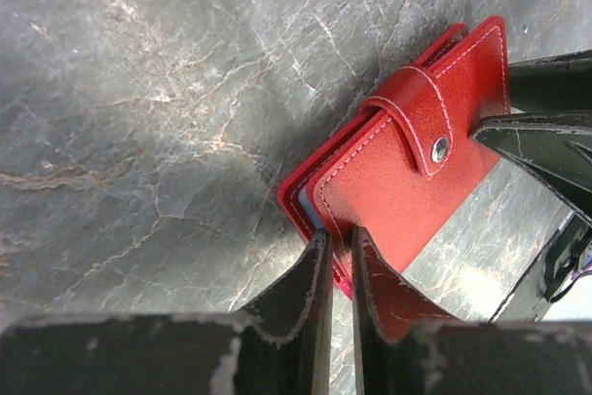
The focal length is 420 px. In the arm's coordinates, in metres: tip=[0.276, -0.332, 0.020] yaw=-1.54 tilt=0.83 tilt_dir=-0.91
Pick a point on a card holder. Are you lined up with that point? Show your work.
Card holder: pixel (395, 171)
Where the gripper would land if lowered vertically: (320, 220)
Error right in the picture ~ 0.020 m
Error up in the picture ~ 0.019 m
Picture right, in the arm's axes = (cos(yaw), sin(yaw)) = (cos(-1.54), sin(-1.54)) = (0.031, -1.000)
Picture up, in the arm's axes = (-sin(yaw), cos(yaw)) = (1.000, 0.031)
Move = error right * picture right + error up * picture up = 0.020 * (0.031, -1.000) + 0.019 * (1.000, 0.031) = (0.020, -0.019) m
New position = tip + move = (0.276, -0.332) + (0.020, -0.019) = (0.296, -0.351) m
Distance to move = sqrt(0.020**2 + (-0.019)**2) = 0.028 m
Lined up (within 0.02 m)? 0.028 >= 0.02, so no
